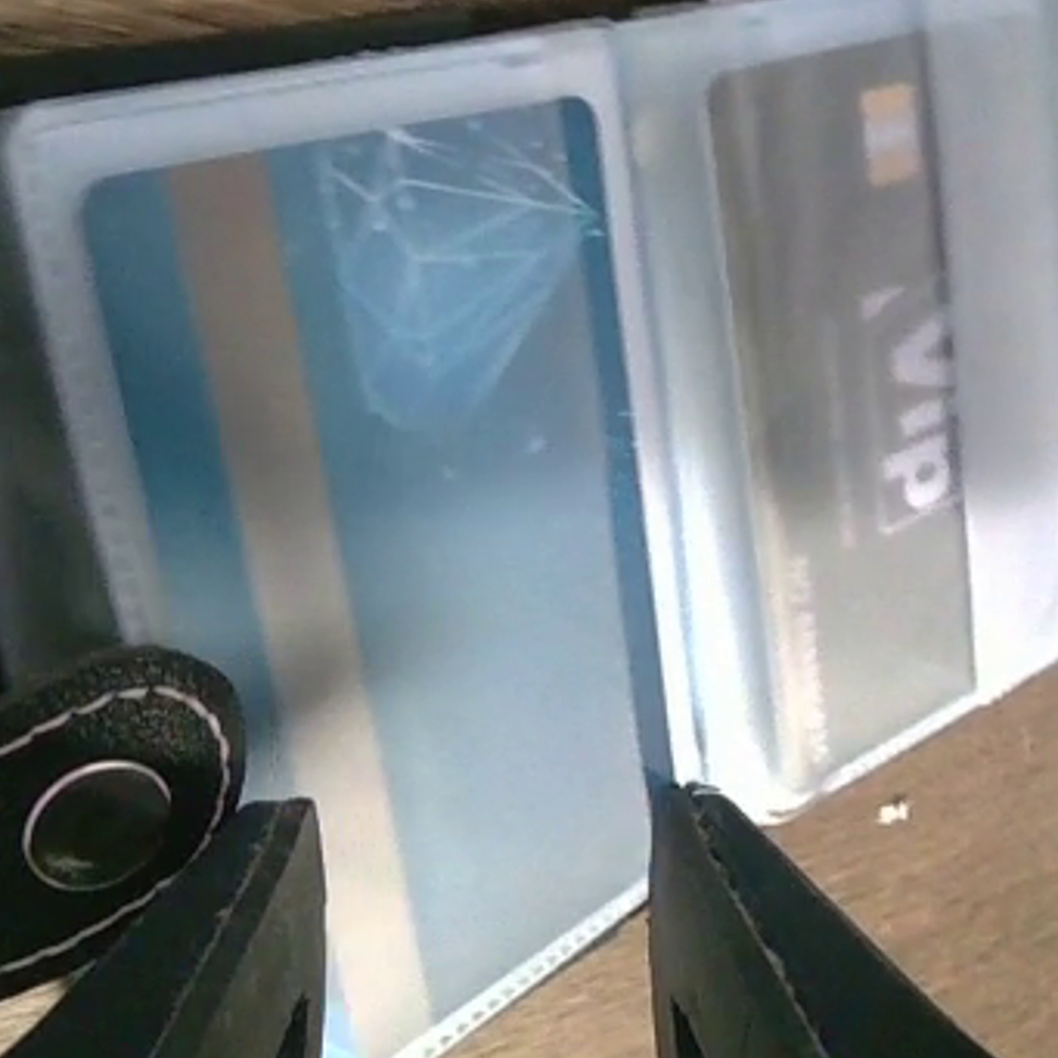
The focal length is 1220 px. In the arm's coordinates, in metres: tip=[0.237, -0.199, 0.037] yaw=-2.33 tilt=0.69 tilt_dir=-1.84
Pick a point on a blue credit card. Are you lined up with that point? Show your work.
Blue credit card: pixel (361, 324)
Going straight down, the gripper lands at: (366, 787)
Gap right in the picture ≈ 0.000 m
Gap up in the picture ≈ 0.042 m
Picture right, in the arm's axes = (cos(yaw), sin(yaw)) = (cos(-2.33), sin(-2.33)) = (-0.688, -0.725)
Picture up, in the arm's axes = (-sin(yaw), cos(yaw)) = (0.725, -0.688)
Move = gap right × picture right + gap up × picture up = 0.000 × (-0.688, -0.725) + 0.042 × (0.725, -0.688) = (0.030, -0.029) m
Goal = tip + move = (0.237, -0.199) + (0.030, -0.029) = (0.267, -0.228) m
Length of the move = √(0.030² + (-0.029)²) = 0.042 m
Lined up (within 0.02 m)? 0.042 ≥ 0.02, so no
